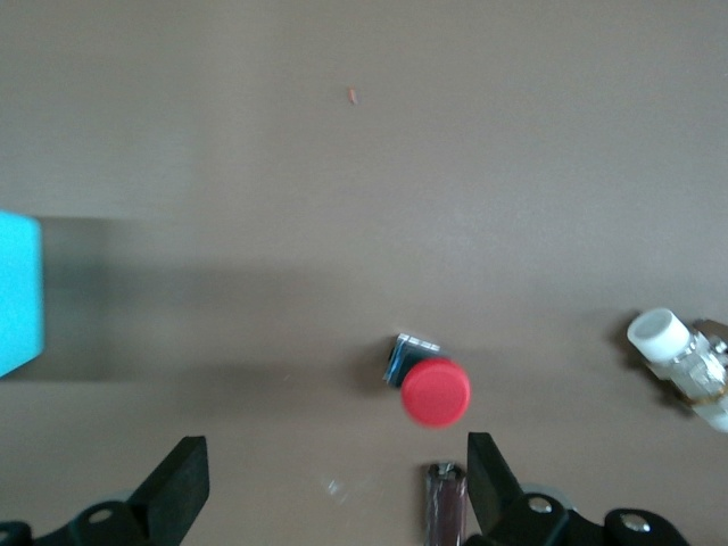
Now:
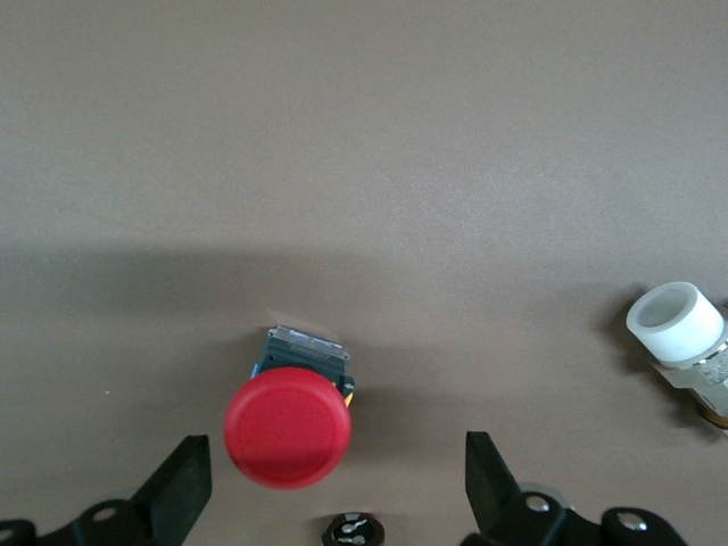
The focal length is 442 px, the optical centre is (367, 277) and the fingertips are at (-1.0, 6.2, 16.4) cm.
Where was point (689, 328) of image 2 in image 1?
[667, 339]
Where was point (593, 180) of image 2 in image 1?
[605, 236]
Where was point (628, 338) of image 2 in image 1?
[628, 345]
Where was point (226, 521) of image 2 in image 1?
[359, 466]
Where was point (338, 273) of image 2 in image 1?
[438, 298]
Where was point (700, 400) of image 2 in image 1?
[676, 388]
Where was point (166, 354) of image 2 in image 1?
[326, 354]
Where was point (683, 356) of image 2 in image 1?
[664, 358]
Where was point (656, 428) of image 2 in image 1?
[648, 407]
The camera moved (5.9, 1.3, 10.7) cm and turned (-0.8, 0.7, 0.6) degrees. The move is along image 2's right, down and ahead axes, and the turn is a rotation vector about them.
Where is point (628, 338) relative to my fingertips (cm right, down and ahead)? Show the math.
Same point in image 1: (628, 345)
Lens distortion: small
With the camera's turn undone = (628, 345) rotated by (0.8, -0.7, -0.6) degrees = (621, 336)
Shift in x = 621 - 628 = -7 px, too small to triangulate
Estimated depth ~ 22.0 cm
Right of the camera = (x - centre x) * depth / focal length = (628 - 367) * 22.0 / 442 = 13.0 cm
Down from the camera = (y - centre y) * depth / focal length = (338 - 277) * 22.0 / 442 = 3.0 cm
Offset = (right, down, depth) - fingertips = (13.0, 3.0, 22.0) - (-1.0, 6.2, 16.4) = (14.0, -3.2, 5.6) cm
Would closing now pinch that exact spot? no
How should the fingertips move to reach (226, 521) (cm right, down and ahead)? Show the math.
Same point in image 1: (359, 466)
Lens distortion: small
With the camera's turn undone = (359, 466) rotated by (0.8, -0.7, -0.6) degrees = (356, 459)
Shift in x = 356 - 226 = 130 px
Pixels from centre = 356 - 367 = -11 px
Depth = (focal length * move right - pixels from centre * move ahead) / shift = (442 * 5.9 - (-11) * 10.7) / 130 = (2607.8 - (-117.7)) / 130 = 2725.5 / 130 = 21.0 cm
Right of the camera = (x - centre x) * depth / focal length = (226 - 367) * 21.0 / 442 = -6.7 cm
Down from the camera = (y - centre y) * depth / focal length = (521 - 277) * 21.0 / 442 = 11.6 cm
Offset = (right, down, depth) - fingertips = (-6.7, 11.6, 21.0) - (-1.0, 6.2, 16.4) = (-5.7, 5.4, 4.6) cm
Would closing now pinch that exact spot? no
